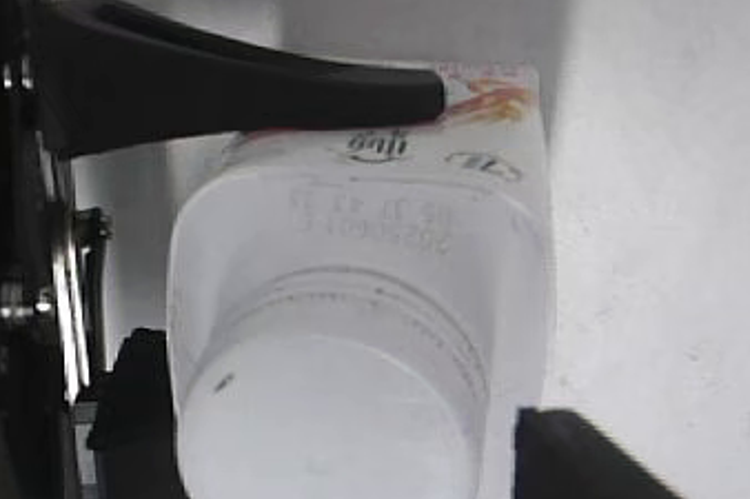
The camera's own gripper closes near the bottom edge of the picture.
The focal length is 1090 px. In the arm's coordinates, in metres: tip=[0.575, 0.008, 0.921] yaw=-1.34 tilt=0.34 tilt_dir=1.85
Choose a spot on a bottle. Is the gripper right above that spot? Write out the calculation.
Bottle: pixel (358, 273)
Going straight down, the gripper lands at: (286, 433)
Offset right in the image: about 0.004 m
Offset up in the image: about 0.013 m
Image right, in the arm's axes = (cos(yaw), sin(yaw)) = (cos(-1.34), sin(-1.34)) = (0.229, -0.973)
Image up, in the arm's axes = (-sin(yaw), cos(yaw)) = (0.973, 0.229)
Move = offset right * image right + offset up * image up = 0.004 * (0.229, -0.973) + 0.013 * (0.973, 0.229) = (0.014, -0.001) m
New position = tip + move = (0.575, 0.008) + (0.014, -0.001) = (0.589, 0.007) m
Distance to move = sqrt(0.014^2 + (-0.001)^2) = 0.014 m
Lined up (within 0.02 m)? 0.014 < 0.02, so yes
